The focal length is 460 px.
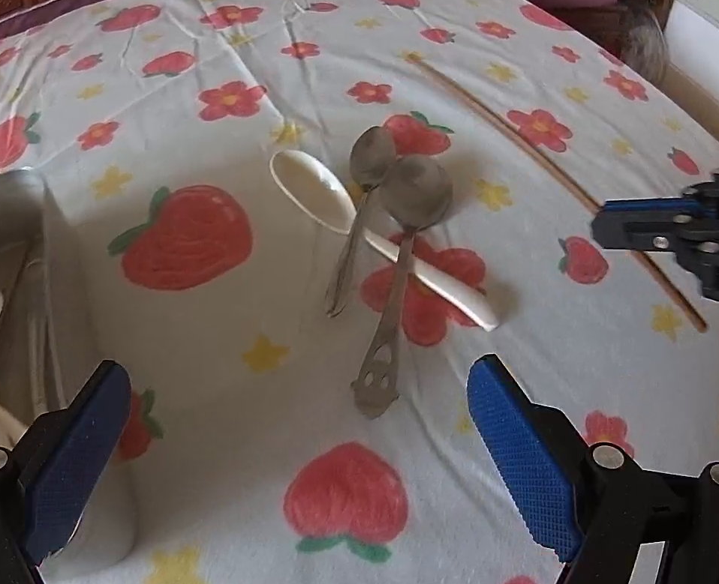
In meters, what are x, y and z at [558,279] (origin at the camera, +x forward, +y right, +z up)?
(0.248, 0.115, 0.005)

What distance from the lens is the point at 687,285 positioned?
25.1cm

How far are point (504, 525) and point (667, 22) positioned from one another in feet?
6.317

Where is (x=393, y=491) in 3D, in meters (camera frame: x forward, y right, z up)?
(0.182, 0.016, -0.084)

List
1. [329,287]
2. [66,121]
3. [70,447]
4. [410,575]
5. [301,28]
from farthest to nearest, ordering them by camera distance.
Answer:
1. [301,28]
2. [66,121]
3. [329,287]
4. [410,575]
5. [70,447]

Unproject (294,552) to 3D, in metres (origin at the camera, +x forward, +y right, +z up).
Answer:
(0.165, -0.023, -0.107)

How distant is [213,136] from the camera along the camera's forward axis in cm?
30.1

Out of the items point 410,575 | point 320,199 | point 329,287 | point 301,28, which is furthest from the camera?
point 301,28

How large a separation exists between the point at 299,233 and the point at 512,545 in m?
0.194

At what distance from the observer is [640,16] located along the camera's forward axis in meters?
1.228

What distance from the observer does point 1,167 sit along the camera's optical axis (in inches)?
10.89

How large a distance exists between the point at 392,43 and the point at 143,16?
0.991 ft

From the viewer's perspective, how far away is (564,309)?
0.237m

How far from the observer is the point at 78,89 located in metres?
0.337

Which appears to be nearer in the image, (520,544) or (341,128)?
(520,544)

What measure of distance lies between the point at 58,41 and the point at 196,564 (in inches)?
21.92

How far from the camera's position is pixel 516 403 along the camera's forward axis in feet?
0.313

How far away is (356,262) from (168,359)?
0.360 feet

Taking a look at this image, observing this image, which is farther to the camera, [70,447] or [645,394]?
[645,394]

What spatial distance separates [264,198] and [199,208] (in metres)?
0.040

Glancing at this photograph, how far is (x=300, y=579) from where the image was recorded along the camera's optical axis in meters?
0.158

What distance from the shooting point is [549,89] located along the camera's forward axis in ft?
1.199
